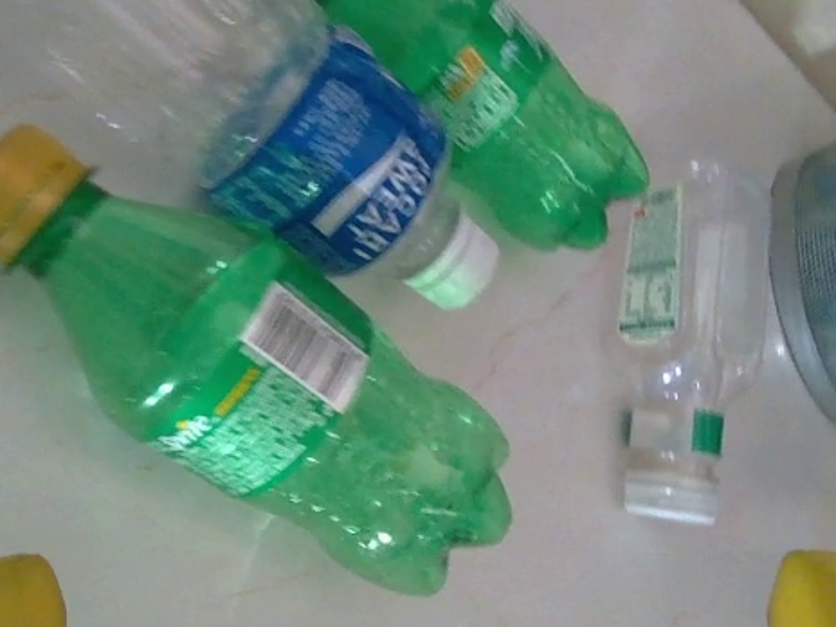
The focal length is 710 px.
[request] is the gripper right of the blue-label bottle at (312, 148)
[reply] yep
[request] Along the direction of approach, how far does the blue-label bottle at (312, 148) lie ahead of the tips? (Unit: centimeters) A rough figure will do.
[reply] 12
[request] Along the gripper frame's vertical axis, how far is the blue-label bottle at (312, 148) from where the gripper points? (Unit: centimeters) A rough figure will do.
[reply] up by 3
